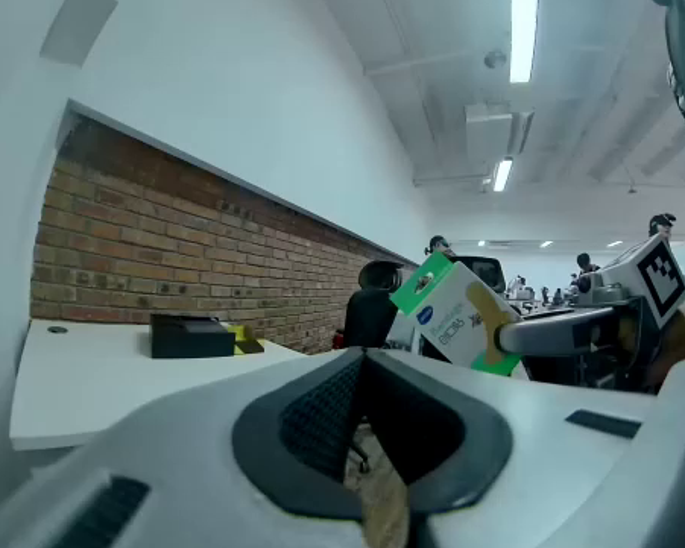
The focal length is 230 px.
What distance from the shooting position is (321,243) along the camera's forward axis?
1.777 metres

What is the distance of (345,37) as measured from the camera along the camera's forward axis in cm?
143.3

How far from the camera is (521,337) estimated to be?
0.525 ft

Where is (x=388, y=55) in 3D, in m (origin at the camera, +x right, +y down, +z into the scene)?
(0.407, -2.085, 1.571)

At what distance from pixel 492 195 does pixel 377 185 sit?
3.417m

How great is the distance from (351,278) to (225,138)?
1.672 meters

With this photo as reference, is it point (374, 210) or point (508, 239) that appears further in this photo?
point (508, 239)

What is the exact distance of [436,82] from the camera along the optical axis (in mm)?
1858

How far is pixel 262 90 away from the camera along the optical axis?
0.912m

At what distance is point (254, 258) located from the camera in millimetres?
1249

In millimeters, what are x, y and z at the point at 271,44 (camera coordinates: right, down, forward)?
(-429, -1229, 862)

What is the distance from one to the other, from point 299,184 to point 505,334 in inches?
51.82

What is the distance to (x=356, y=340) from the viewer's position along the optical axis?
1121 millimetres

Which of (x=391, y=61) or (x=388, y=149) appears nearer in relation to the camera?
(x=391, y=61)

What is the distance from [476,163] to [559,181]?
209.6cm

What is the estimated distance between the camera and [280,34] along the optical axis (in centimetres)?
88.4

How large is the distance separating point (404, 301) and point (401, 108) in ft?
10.087

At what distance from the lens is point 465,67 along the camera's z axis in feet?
5.150

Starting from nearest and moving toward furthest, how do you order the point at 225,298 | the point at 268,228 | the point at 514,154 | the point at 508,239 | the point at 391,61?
the point at 225,298 < the point at 268,228 < the point at 391,61 < the point at 514,154 < the point at 508,239

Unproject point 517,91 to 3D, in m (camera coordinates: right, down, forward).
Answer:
(1.994, -2.020, 1.667)

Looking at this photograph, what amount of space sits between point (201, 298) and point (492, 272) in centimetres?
138.5

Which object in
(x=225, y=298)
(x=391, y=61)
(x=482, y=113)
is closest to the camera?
(x=225, y=298)

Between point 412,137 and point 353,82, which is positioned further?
point 412,137
